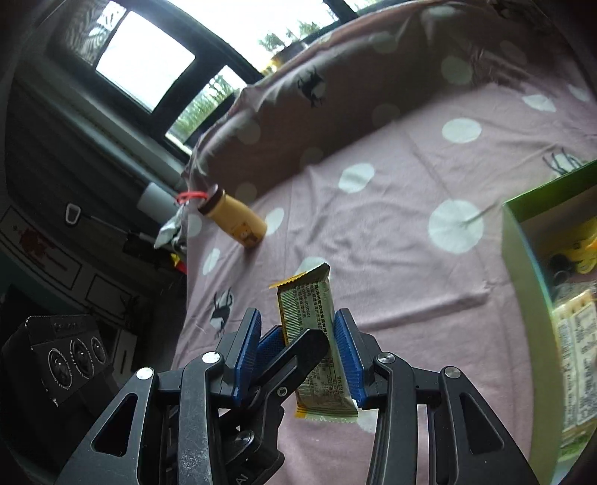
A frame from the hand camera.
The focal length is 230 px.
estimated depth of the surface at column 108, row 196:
105.2 cm
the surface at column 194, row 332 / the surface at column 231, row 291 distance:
12.7 cm
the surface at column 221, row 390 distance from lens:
6.3 cm
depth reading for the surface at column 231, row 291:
42.0 cm
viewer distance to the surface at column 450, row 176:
23.3 cm
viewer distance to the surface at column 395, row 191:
28.6 cm
